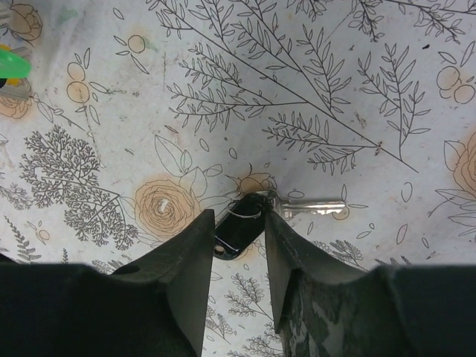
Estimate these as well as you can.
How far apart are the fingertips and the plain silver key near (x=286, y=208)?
0.027 m
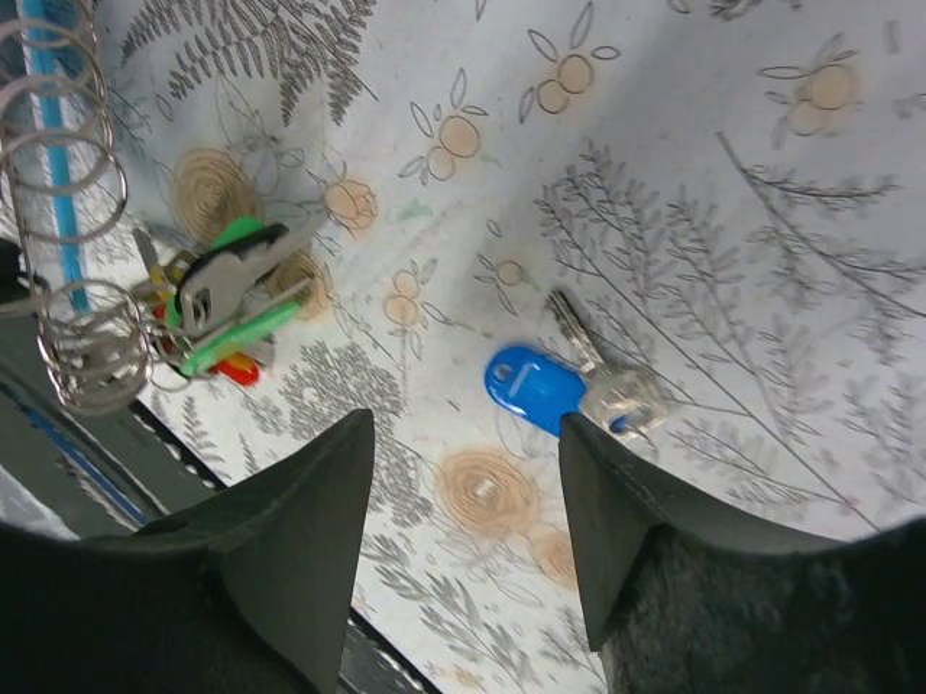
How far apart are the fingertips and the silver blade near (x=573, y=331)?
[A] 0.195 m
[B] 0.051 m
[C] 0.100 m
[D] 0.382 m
B
